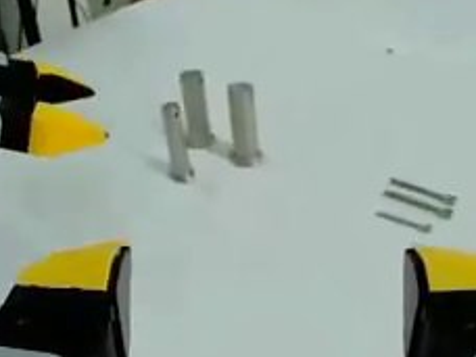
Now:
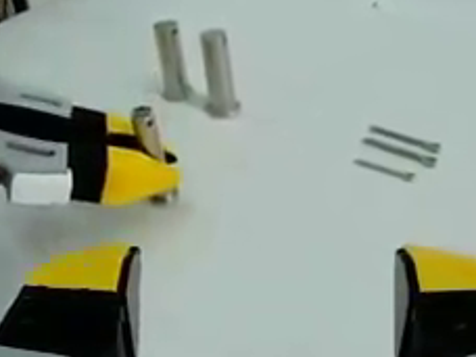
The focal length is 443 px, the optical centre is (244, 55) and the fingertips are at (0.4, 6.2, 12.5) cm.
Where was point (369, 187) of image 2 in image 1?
[388, 239]
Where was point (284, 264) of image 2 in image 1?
[308, 310]
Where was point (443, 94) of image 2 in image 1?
[457, 144]
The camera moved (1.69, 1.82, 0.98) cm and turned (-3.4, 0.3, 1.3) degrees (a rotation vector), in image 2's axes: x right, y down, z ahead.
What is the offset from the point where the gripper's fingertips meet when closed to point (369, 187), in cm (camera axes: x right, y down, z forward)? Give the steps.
Same point in image 1: (388, 239)
Lens distortion: too large to triangulate
Depth ~ 24.9 cm
Right of the camera ~ 7.4 cm
Down from the camera ~ 7.9 cm
From the fingertips = (right, down, depth) - fingertips = (7.4, 7.9, 24.9) - (0.4, 6.2, 12.5) = (7.0, 1.7, 12.4) cm
Would closing now pinch that exact spot? no
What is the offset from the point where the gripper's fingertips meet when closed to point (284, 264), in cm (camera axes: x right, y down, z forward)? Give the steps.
Same point in image 1: (308, 310)
Lens distortion: too large to triangulate
Depth ~ 20.6 cm
Right of the camera ~ 2.0 cm
Down from the camera ~ 10.6 cm
From the fingertips = (right, down, depth) - fingertips = (2.0, 10.6, 20.6) - (0.4, 6.2, 12.5) = (1.6, 4.4, 8.1) cm
Would closing now pinch that exact spot? no
